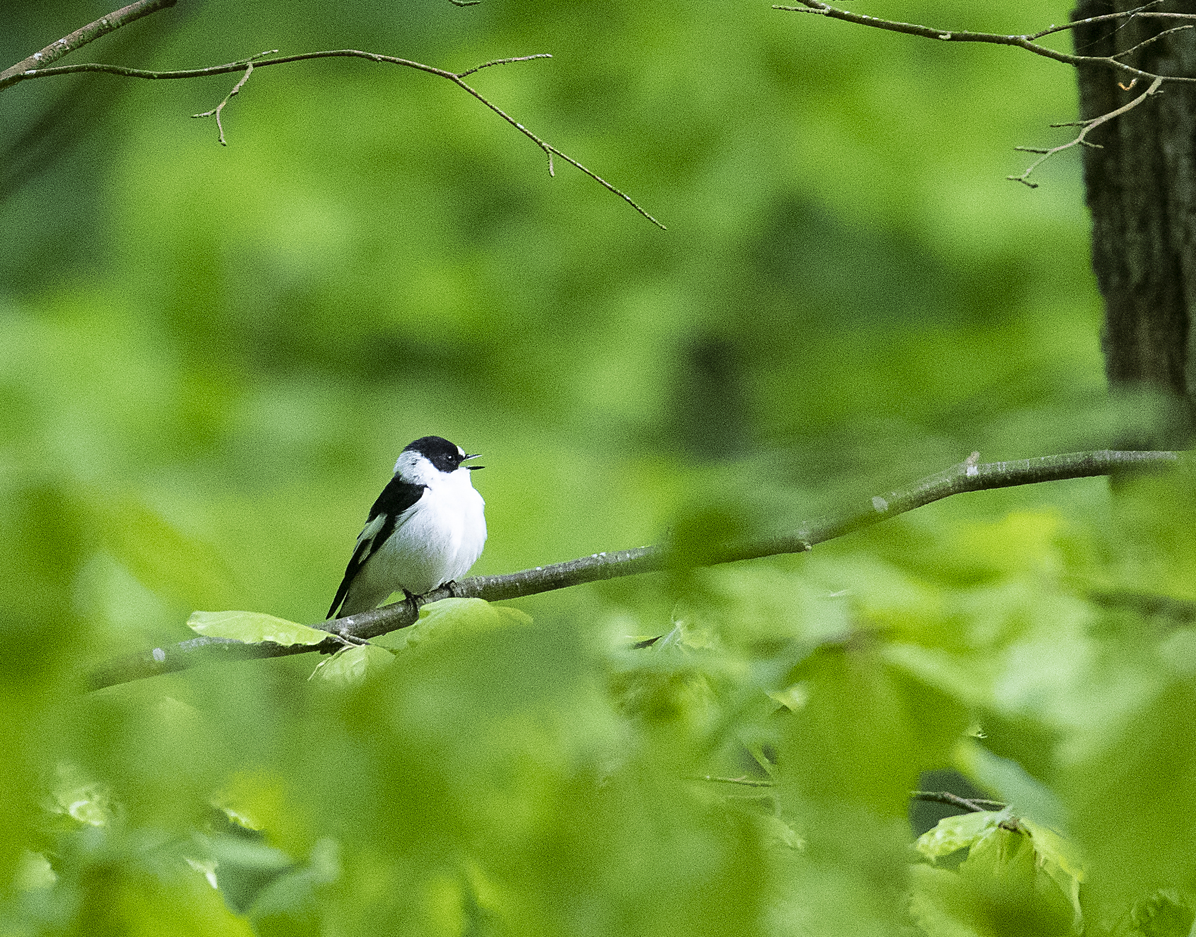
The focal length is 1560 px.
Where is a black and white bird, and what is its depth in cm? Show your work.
Pixel: (416, 529)
Endpoints: (345, 615), (466, 455)
Span in the image = √((466 − 345)² + (615 − 455)²) = 201 px
True span ≈ 12.0 cm
Depth = focal length × true span ÷ span in the image = 1560 × 12.0 ÷ 201 = 93.1 cm
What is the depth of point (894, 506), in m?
0.405
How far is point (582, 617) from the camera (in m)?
0.387
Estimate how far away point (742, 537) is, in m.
0.392
